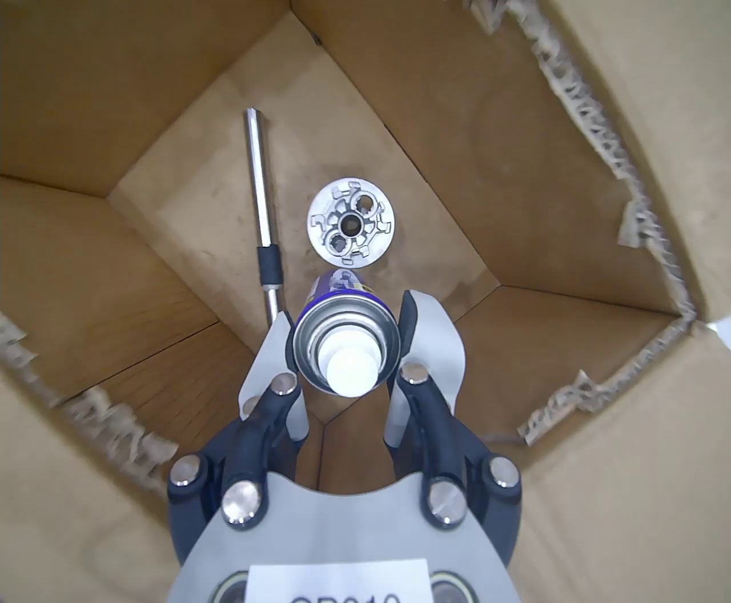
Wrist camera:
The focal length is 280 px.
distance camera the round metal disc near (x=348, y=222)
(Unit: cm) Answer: Approx. 21.1 centimeters.
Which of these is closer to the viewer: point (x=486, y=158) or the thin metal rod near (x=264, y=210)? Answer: Point (x=486, y=158).
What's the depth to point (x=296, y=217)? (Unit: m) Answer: Approx. 0.238 meters.
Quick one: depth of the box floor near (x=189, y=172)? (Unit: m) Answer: Approx. 0.229 meters.
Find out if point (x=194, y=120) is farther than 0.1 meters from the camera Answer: Yes.
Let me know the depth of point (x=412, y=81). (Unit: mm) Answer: Approx. 155 millimeters.
